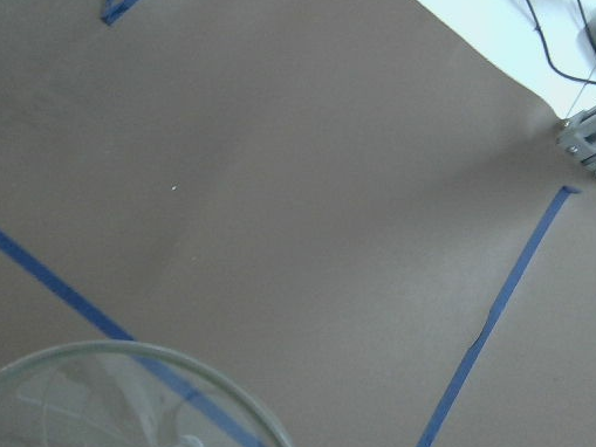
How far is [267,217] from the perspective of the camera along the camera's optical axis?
0.423 meters

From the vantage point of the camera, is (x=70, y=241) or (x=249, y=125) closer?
(x=70, y=241)

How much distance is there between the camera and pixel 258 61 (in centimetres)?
46.0

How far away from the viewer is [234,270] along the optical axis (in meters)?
0.406

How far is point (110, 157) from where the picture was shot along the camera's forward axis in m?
0.410

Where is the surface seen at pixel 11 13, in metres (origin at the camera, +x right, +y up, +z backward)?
(-0.227, 0.167, -0.426)

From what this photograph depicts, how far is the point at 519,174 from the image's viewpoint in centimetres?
48.4

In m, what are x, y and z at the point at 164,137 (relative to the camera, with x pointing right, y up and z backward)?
(-0.104, 0.067, -0.424)

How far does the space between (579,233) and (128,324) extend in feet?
1.252

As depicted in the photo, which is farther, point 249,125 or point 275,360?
point 249,125

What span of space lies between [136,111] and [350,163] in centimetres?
17.6

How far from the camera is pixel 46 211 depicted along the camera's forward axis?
0.389m

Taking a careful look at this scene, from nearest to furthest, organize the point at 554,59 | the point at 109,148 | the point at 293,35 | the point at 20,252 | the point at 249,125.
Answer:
1. the point at 20,252
2. the point at 109,148
3. the point at 249,125
4. the point at 293,35
5. the point at 554,59

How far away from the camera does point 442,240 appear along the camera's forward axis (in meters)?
0.450

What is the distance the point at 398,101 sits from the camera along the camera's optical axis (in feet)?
1.571

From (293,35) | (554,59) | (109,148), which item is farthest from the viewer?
(554,59)

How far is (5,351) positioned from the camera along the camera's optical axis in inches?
14.01

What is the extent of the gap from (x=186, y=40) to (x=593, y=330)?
16.25 inches

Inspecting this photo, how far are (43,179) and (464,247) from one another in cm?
33.2

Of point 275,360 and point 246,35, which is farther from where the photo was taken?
point 246,35

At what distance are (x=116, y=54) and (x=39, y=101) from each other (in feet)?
0.234

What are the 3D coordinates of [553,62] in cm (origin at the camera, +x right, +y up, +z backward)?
(29.3, 18.5, -64.5)

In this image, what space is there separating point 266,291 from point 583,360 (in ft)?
0.873
